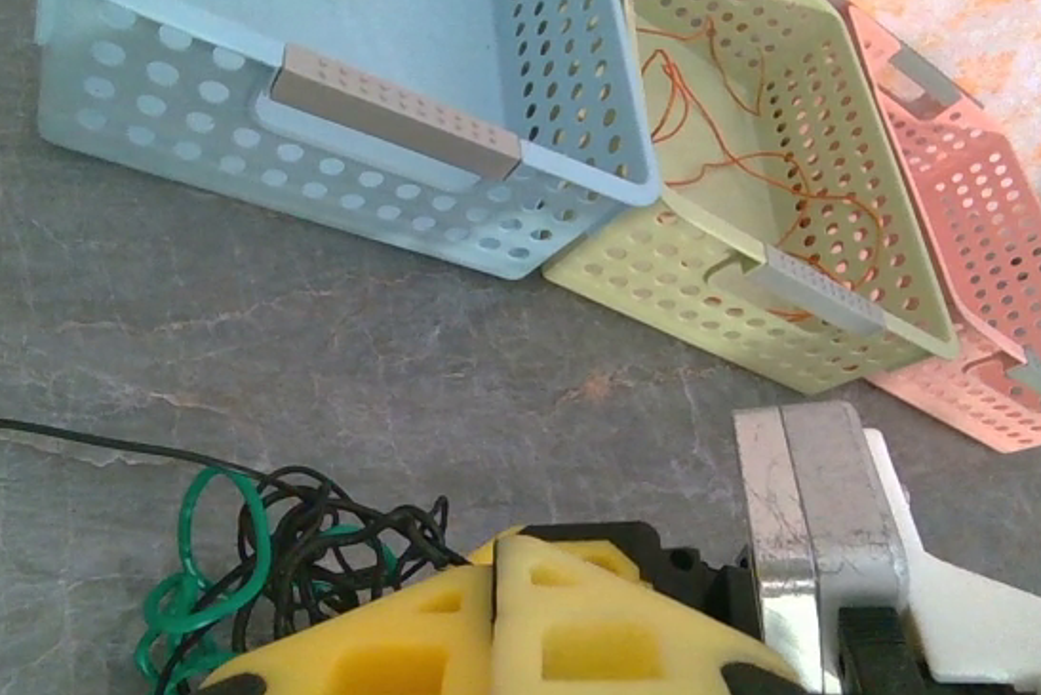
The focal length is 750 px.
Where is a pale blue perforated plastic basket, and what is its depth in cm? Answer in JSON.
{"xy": [366, 40], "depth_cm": 35.4}
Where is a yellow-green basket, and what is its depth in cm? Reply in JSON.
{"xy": [802, 278], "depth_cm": 31.2}
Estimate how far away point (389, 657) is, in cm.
6.8
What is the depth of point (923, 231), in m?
0.416
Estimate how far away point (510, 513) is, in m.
0.279
